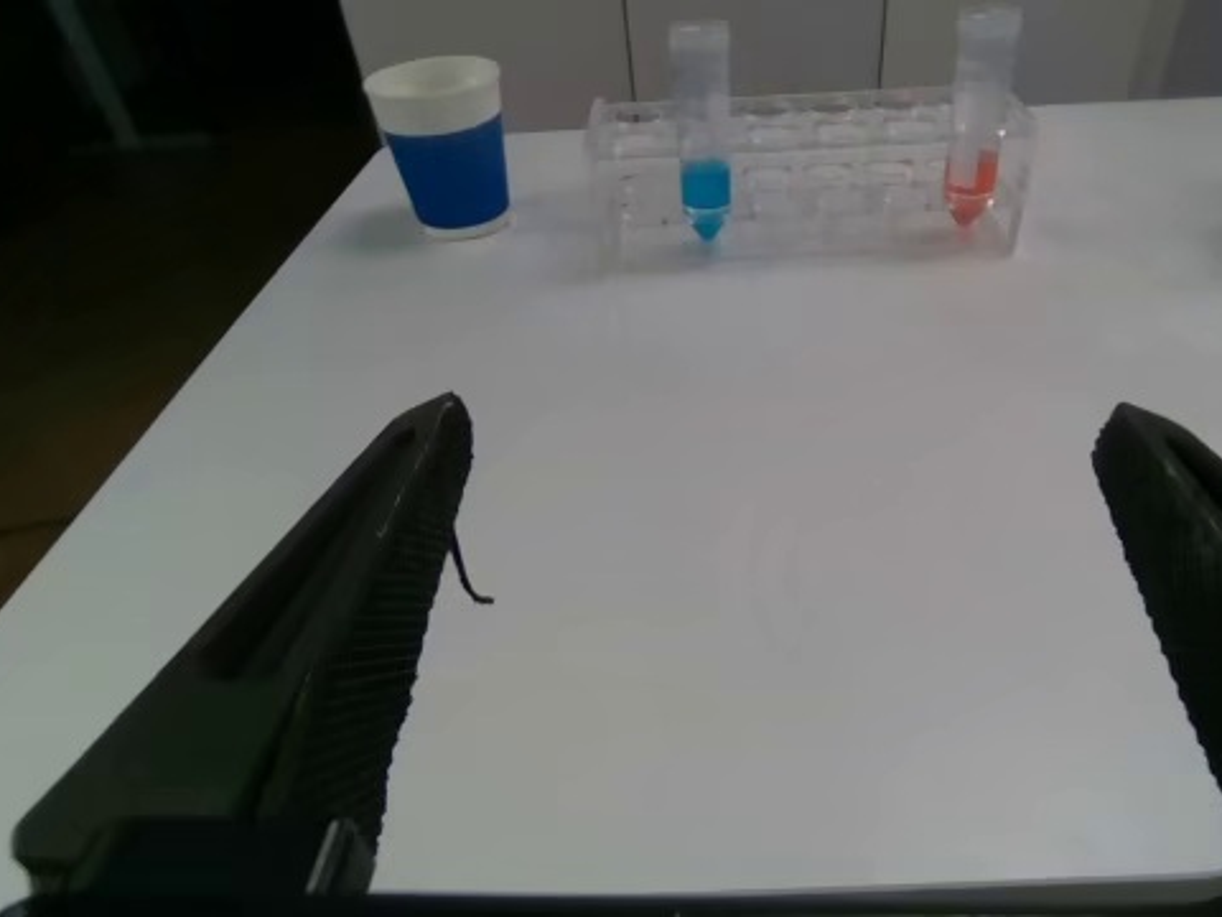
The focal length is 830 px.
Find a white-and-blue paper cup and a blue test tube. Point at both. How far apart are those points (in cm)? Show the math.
White-and-blue paper cup: pixel (434, 92), depth ≈ 44.9 cm
Blue test tube: pixel (701, 39), depth ≈ 41.4 cm
Offset across the image ≈ 14.7 cm
Depth offset = 44.9 − 41.4 = 3.5 cm
Distance = √(offset across the image² + depth offset²) = √(14.7² + 3.5²) = 15.1 cm
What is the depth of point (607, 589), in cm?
29.4
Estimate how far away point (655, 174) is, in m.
0.453
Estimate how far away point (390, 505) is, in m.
0.093
